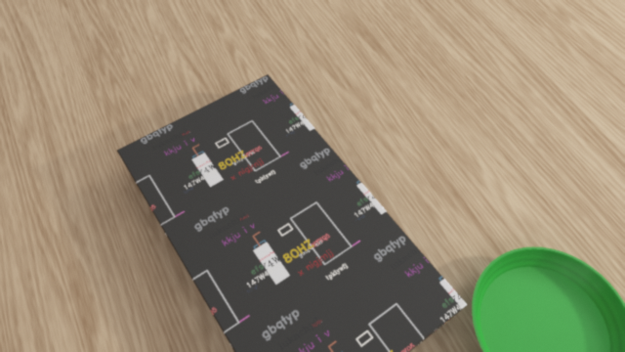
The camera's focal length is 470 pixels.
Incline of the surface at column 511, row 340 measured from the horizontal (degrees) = 0
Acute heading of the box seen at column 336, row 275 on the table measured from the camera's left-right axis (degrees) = 55
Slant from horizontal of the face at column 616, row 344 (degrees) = 56
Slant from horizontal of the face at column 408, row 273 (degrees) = 0
